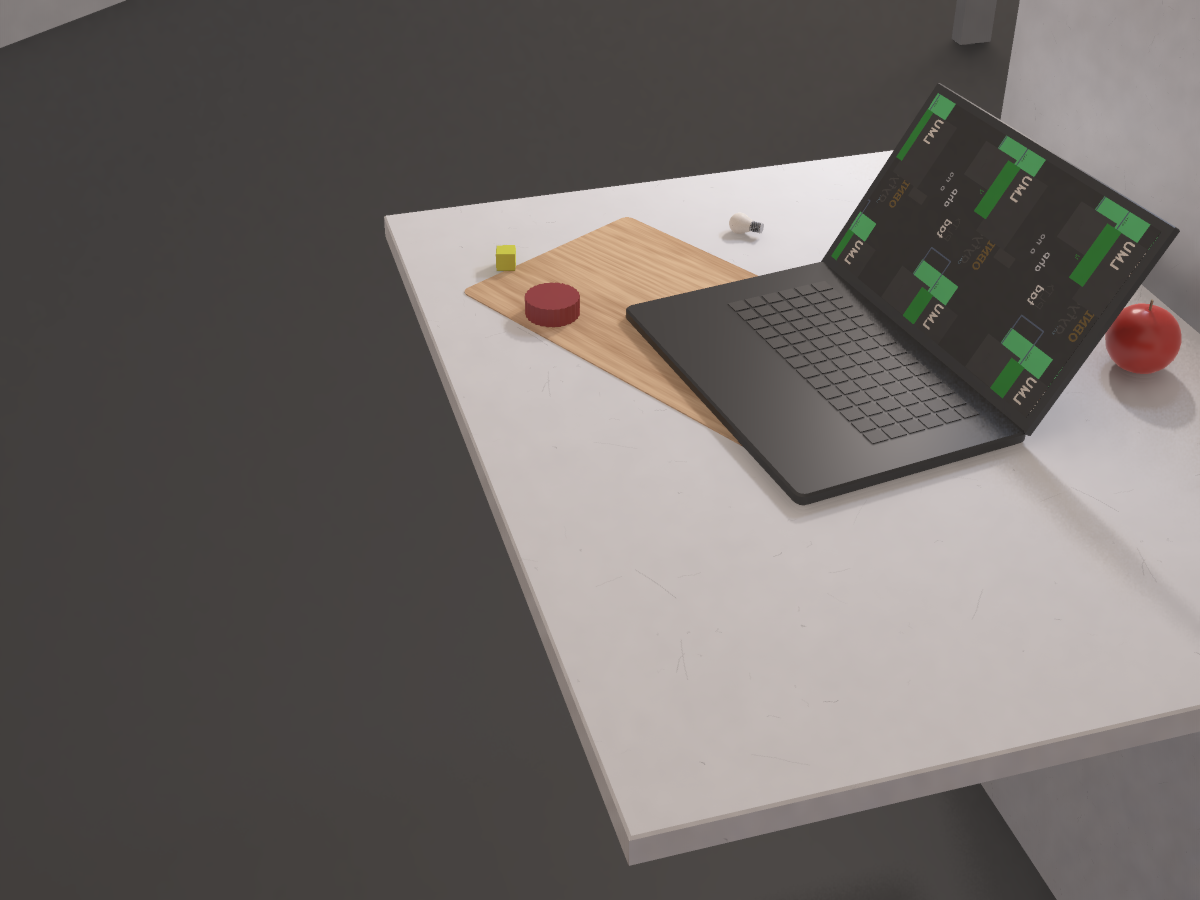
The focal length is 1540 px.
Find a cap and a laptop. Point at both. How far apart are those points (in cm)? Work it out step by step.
Cap: pixel (552, 304), depth ~ 150.6 cm
Laptop: pixel (917, 311), depth ~ 147.5 cm
Offset in the image plane ~ 35.0 cm
Depth offset = 150.6 - 147.5 = 3.1 cm
Distance = sqrt(offset in the image plane**2 + depth offset**2) = sqrt(35.0**2 + 3.1**2) = 35.1 cm
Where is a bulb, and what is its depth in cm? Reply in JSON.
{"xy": [744, 224], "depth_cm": 165.7}
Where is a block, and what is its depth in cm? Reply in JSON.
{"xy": [506, 258], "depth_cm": 159.3}
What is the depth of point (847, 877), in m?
2.103
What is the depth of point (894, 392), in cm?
139.1
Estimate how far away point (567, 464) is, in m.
1.325
